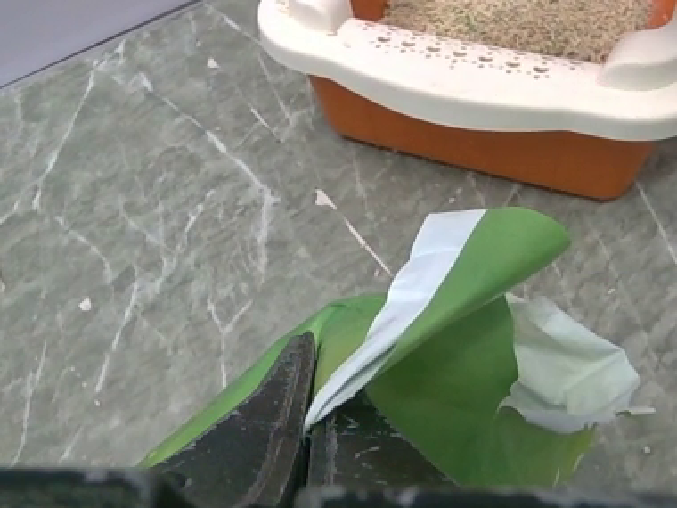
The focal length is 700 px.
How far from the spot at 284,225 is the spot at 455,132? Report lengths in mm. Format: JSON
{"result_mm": 133}
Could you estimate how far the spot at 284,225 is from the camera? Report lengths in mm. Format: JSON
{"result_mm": 490}
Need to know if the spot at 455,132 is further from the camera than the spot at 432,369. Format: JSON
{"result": true}
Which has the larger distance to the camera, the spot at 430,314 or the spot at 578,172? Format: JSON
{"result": "spot at 578,172"}
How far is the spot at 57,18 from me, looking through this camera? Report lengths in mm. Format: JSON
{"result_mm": 642}
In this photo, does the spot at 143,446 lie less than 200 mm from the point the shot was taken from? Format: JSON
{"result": false}
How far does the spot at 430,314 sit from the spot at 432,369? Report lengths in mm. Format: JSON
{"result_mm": 40}
